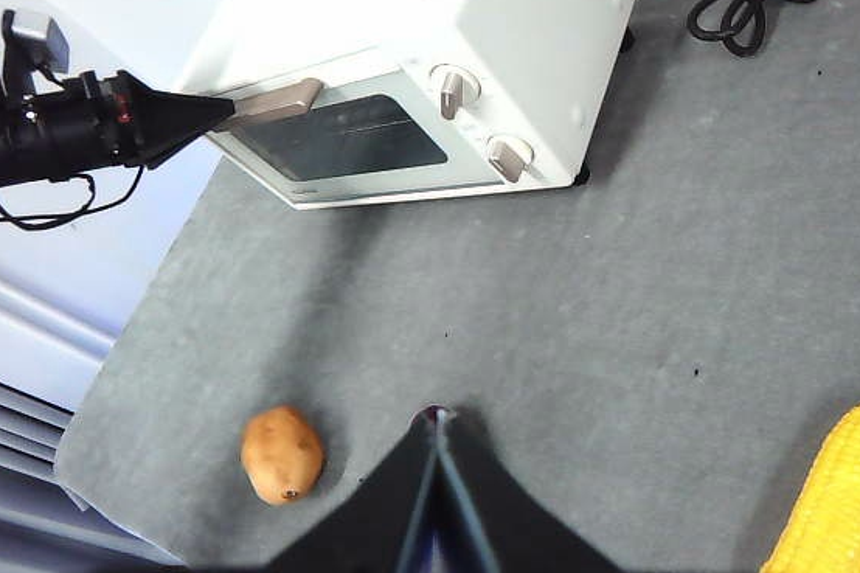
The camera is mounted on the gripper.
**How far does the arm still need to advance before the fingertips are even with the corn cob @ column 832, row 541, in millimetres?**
146

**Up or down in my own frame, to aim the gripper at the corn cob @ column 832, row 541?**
down

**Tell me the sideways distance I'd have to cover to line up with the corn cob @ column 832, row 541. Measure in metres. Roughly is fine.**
0.18 right

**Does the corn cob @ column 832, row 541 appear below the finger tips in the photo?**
yes

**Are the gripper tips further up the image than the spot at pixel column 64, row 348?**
no

